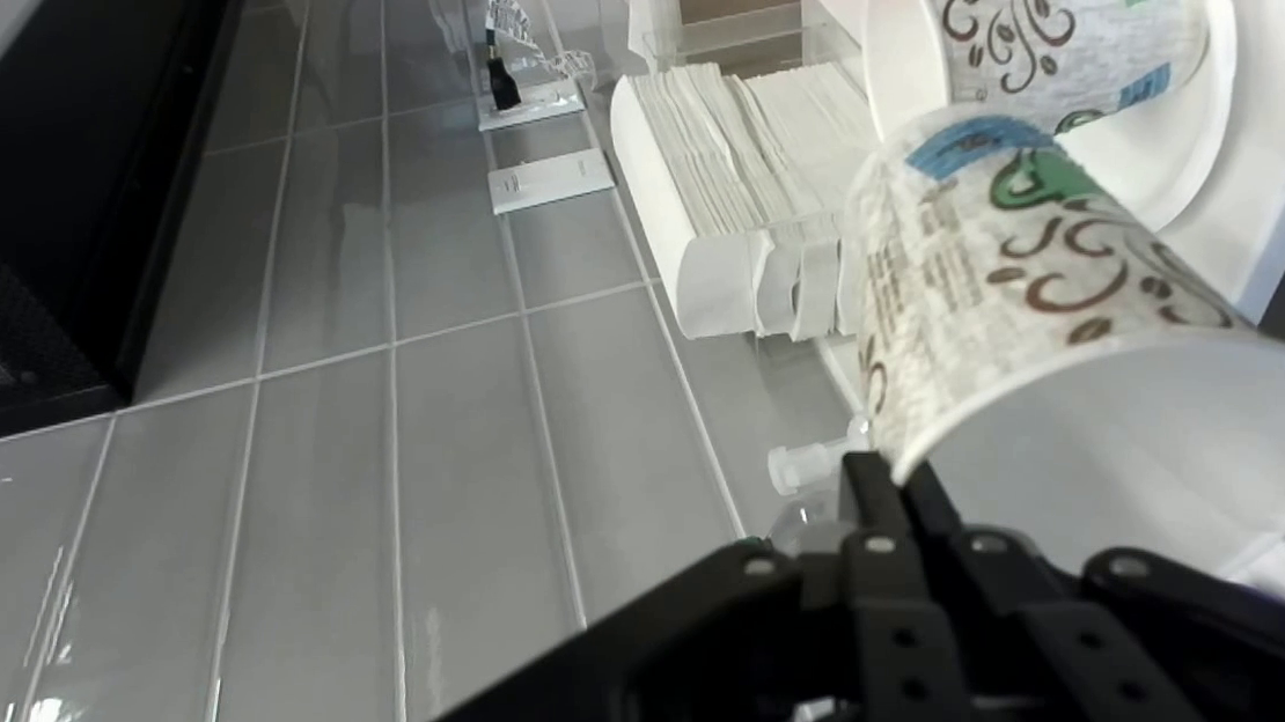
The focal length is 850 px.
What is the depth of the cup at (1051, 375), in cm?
19.9
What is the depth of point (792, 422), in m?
0.559
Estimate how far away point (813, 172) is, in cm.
57.5
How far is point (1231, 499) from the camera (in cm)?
17.6
